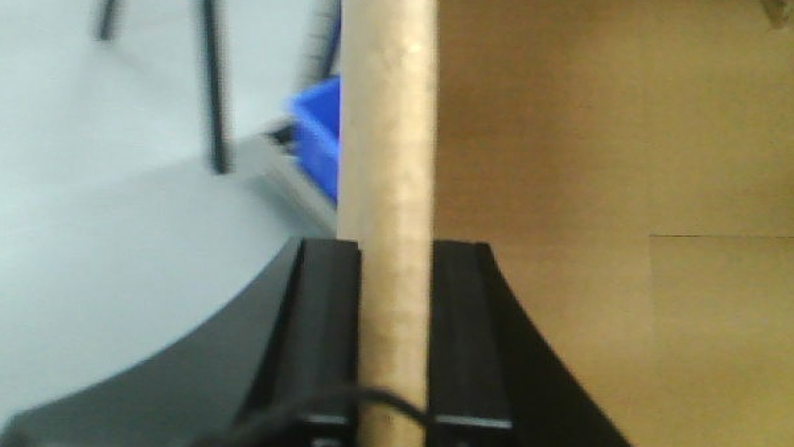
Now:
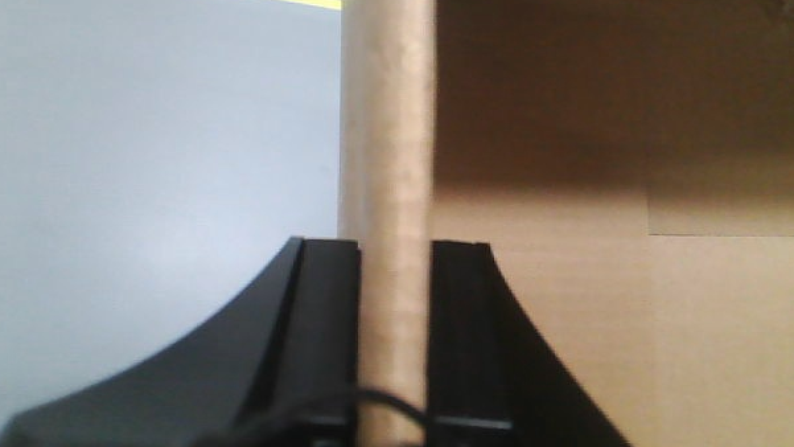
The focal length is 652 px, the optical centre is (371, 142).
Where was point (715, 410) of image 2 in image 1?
[715, 409]
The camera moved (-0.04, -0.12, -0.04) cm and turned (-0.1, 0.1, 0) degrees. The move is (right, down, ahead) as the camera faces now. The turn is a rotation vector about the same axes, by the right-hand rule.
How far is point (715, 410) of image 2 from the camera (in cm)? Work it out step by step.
Match in image 1: (715, 409)
Lens distortion: small
Corrected for the turn = (715, 409) rotated by (0.1, -0.1, 0) degrees = (713, 407)
Shift in y = 407 - 410 = -3 px, too small to triangulate
Depth ≈ 30.7 cm
